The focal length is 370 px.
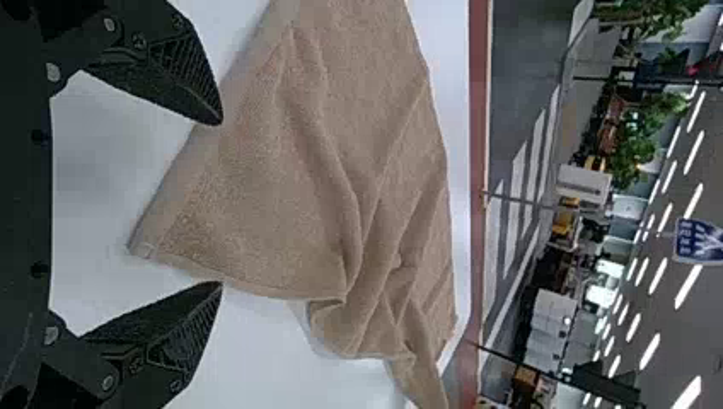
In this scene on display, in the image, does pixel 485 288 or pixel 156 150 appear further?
pixel 485 288

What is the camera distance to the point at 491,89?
324.4cm

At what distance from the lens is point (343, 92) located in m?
0.337

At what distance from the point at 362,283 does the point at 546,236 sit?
30.639 feet

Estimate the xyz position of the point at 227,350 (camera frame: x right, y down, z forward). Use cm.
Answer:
(-11.2, 12.3, 30.6)

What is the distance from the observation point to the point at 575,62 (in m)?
6.181

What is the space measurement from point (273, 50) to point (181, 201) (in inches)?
4.87

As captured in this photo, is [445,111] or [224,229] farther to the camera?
[445,111]

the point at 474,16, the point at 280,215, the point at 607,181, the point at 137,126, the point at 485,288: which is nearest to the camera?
the point at 137,126

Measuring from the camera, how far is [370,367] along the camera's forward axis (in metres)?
0.539

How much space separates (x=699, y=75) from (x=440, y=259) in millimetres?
6456

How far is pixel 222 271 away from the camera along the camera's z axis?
0.881ft

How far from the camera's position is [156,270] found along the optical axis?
24.0 centimetres

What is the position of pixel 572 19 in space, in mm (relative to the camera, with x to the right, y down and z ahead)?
(3211, -2803, 5583)

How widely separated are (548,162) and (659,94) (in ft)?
23.524

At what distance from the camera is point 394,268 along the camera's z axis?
501mm

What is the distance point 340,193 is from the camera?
1.122ft

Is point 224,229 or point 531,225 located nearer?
point 224,229

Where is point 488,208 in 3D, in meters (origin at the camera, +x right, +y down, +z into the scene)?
(1.396, 0.065, 4.064)

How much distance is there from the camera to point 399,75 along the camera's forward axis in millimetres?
402

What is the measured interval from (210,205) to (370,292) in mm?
229

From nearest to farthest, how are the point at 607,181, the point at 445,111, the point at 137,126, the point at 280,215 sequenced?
the point at 137,126 < the point at 280,215 < the point at 445,111 < the point at 607,181

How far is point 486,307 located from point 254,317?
5502 mm
